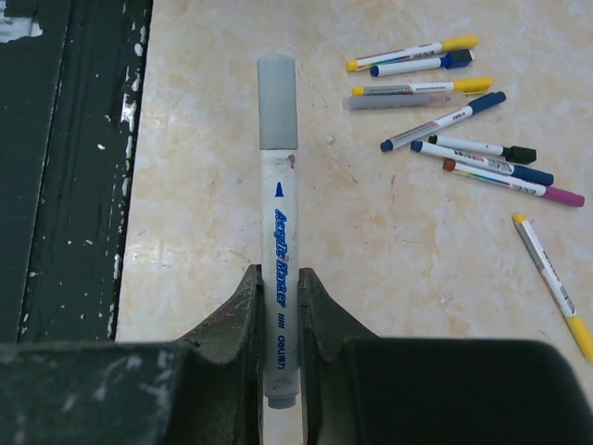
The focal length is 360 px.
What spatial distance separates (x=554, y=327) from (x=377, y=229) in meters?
0.184

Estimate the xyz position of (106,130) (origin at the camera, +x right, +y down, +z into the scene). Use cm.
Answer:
(-15.7, -7.9, 29.7)

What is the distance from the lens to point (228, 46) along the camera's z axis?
33.1 cm

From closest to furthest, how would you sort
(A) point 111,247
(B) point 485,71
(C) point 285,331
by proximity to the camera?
(C) point 285,331 < (A) point 111,247 < (B) point 485,71

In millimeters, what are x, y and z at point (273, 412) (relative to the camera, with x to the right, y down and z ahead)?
(-17, 142, 275)

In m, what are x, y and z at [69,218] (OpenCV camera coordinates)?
(-0.175, -0.006, 0.279)

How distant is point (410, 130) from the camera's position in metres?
0.332

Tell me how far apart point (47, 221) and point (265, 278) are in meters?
0.236

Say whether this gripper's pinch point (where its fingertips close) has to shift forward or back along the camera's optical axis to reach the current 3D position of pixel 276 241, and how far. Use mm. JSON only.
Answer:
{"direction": "back", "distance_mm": 27}

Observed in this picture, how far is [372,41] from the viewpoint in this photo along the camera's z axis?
35.5 cm

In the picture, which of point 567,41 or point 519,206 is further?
point 567,41

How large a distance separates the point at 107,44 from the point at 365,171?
25.1 cm

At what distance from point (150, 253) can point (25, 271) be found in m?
0.087

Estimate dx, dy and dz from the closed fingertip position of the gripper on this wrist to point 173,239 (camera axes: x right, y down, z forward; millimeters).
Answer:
(-94, -9, 140)

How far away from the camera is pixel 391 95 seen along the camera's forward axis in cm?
33.7

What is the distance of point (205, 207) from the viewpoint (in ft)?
0.979

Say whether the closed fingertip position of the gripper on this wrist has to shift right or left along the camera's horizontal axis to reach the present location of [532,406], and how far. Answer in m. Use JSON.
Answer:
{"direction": "right", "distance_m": 0.024}

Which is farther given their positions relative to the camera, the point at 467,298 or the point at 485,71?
the point at 485,71

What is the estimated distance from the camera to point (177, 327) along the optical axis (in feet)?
0.907

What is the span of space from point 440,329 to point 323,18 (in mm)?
310

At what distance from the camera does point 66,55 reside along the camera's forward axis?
0.302 m

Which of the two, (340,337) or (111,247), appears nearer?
(340,337)

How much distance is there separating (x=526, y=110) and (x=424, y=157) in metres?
0.130

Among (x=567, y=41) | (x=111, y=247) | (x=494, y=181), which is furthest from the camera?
(x=567, y=41)

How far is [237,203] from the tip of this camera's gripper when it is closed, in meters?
0.165

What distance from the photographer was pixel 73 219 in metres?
0.279

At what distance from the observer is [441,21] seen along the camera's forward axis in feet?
1.223
